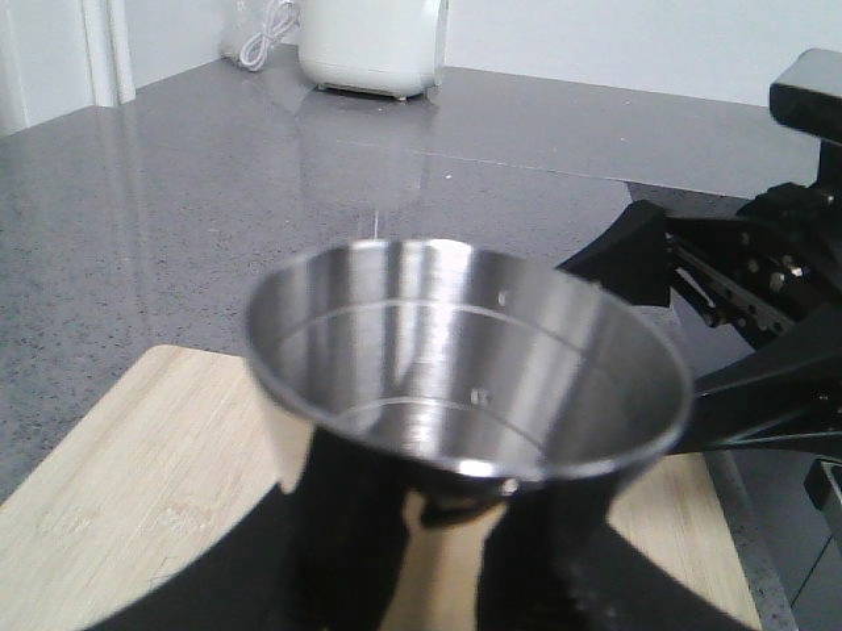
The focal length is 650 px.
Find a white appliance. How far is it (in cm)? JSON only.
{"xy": [382, 46], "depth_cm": 89.1}
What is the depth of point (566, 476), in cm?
6.2
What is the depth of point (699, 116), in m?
1.081
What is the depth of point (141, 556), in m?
0.228
